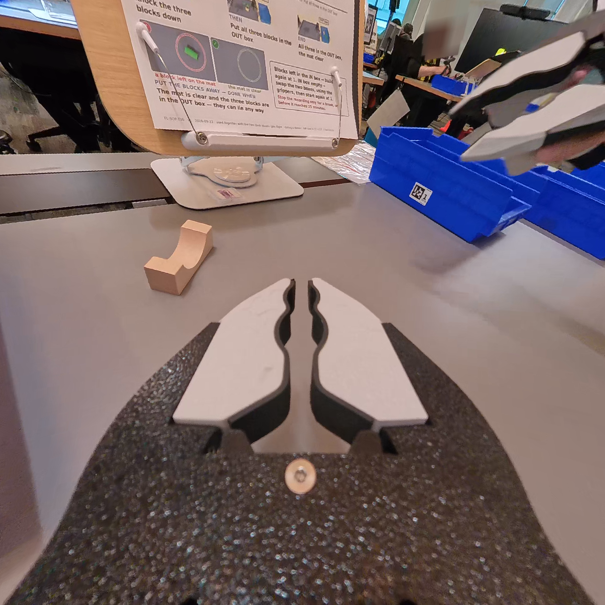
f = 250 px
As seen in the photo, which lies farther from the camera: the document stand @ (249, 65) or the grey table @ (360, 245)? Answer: the grey table
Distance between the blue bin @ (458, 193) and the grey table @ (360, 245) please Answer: around 22.3 cm
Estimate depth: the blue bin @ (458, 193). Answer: around 45.0 cm
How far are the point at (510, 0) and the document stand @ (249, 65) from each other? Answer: around 838.3 cm
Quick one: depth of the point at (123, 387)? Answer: around 19.1 cm
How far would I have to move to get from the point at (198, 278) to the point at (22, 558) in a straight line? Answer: around 21.8 cm
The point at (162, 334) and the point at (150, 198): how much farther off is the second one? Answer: around 13.4 cm
